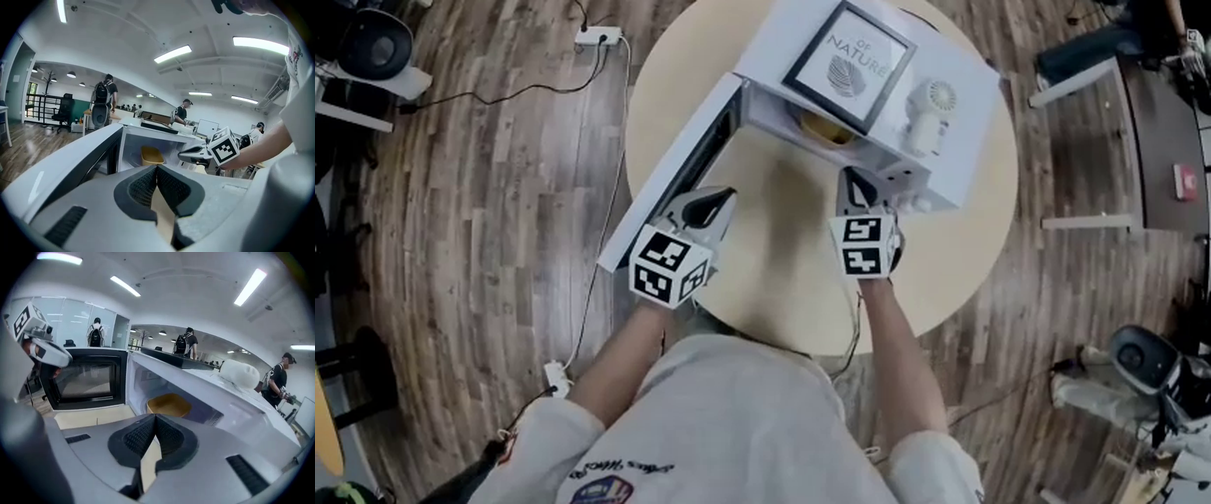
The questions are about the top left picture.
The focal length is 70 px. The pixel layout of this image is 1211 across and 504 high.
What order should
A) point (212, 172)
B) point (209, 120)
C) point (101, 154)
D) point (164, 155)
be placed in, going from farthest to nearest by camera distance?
point (209, 120) → point (164, 155) → point (212, 172) → point (101, 154)

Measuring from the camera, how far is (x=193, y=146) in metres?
0.28

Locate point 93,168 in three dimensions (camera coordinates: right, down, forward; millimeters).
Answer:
(-85, 55, 74)

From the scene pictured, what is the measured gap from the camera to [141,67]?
2742 millimetres

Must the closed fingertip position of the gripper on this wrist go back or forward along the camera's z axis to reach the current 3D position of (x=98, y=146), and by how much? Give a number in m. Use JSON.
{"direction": "back", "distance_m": 0.025}

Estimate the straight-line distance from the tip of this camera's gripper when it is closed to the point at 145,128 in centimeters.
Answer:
16.6

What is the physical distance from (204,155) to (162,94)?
430.0 centimetres

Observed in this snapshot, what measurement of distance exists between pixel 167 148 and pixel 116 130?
38.9 centimetres

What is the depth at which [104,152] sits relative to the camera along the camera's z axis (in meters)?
0.11

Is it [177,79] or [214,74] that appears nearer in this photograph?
[214,74]

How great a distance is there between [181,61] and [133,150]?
361.5 cm

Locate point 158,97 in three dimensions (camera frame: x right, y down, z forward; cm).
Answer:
(8.4, -164.2, 390.0)

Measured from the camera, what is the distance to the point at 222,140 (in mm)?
146

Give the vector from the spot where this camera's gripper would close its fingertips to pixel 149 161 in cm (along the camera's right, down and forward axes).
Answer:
(-4.7, 11.2, 22.2)

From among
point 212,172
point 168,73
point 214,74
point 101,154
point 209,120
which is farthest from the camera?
point 209,120

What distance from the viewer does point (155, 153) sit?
466mm

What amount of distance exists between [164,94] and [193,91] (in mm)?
1905

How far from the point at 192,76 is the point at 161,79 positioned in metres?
1.58

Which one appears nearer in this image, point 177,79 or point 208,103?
point 177,79

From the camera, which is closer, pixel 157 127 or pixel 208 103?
pixel 157 127

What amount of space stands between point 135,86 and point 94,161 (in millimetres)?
3461

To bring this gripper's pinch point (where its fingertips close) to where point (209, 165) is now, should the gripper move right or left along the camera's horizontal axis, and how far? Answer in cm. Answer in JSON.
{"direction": "right", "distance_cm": 15.1}

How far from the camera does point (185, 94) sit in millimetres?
4893

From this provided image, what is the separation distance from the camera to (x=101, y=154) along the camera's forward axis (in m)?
0.10

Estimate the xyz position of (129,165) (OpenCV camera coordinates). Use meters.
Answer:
(-0.136, 0.190, 0.332)

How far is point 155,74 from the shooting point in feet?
10.88

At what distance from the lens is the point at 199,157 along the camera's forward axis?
0.654ft
